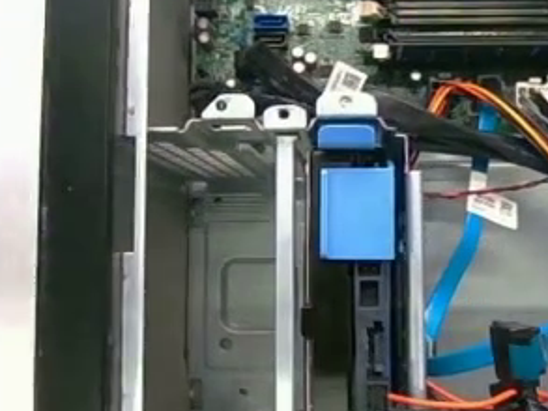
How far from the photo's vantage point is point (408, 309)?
21.7cm

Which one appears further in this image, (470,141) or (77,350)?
(470,141)

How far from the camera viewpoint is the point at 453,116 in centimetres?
34.3

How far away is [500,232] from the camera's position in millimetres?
359

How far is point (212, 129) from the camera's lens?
228 mm

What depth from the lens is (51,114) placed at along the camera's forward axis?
0.672 ft

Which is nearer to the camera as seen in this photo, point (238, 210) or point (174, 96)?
point (174, 96)

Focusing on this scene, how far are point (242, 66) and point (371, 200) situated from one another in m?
0.140

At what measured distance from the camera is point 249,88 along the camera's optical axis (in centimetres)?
32.9

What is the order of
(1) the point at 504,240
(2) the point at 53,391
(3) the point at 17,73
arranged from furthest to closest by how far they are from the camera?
(3) the point at 17,73
(1) the point at 504,240
(2) the point at 53,391

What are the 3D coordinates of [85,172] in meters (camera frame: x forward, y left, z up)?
(0.203, 0.049, 0.009)

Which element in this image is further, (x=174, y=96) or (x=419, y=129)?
(x=174, y=96)

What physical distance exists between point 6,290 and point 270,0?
19.5 centimetres

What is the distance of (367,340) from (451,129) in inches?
4.13

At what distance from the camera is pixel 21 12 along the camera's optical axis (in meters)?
0.396

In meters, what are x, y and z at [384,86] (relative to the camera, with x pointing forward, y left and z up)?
(0.352, -0.053, 0.057)

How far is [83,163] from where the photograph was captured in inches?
8.00

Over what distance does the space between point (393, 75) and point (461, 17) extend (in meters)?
0.042

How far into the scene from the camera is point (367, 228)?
0.210 meters

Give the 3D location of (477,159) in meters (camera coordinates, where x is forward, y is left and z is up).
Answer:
(0.303, -0.085, 0.019)

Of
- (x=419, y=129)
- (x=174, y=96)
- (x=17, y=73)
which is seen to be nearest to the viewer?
(x=419, y=129)

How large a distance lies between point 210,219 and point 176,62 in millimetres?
84

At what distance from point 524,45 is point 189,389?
0.729 ft
